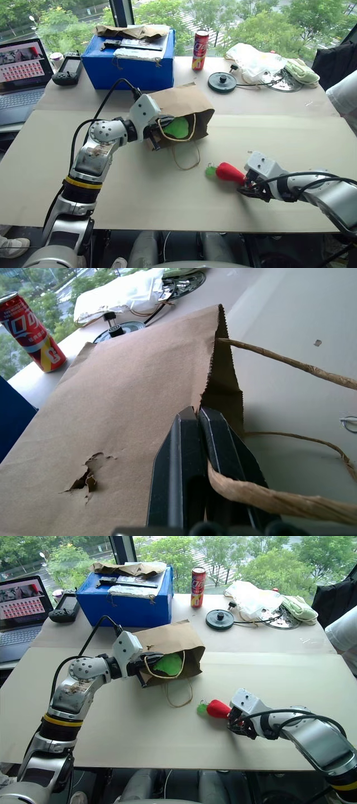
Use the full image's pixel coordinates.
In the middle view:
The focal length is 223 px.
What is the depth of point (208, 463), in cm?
6.5
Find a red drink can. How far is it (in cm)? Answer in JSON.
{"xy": [31, 331], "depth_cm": 42.2}
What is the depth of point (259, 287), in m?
0.43
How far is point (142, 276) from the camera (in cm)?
53.4
